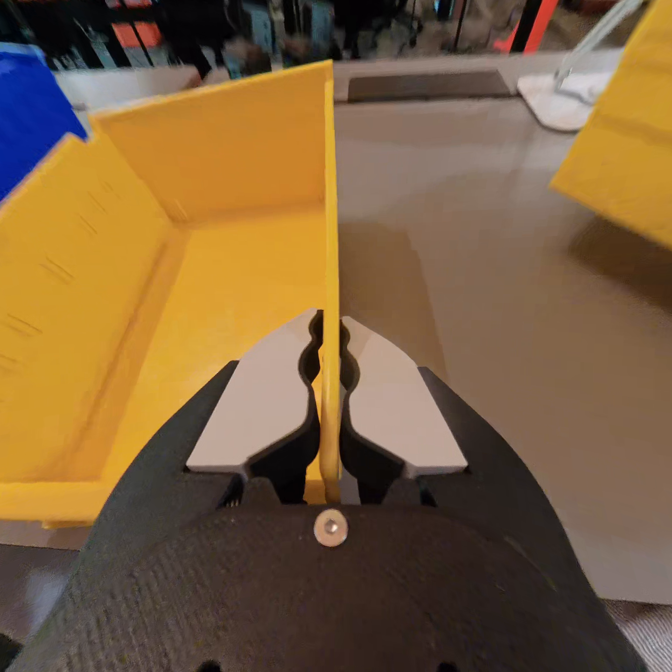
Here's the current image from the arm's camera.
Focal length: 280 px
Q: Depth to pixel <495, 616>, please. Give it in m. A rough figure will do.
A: 0.04 meters
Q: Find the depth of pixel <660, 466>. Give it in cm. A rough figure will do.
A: 17 centimeters
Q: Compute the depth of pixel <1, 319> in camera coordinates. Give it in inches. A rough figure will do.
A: 6 inches
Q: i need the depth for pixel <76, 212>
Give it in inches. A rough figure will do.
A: 8 inches
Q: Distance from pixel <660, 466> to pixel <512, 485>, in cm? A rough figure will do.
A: 20 centimeters
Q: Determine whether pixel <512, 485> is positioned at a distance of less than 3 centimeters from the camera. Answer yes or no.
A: No
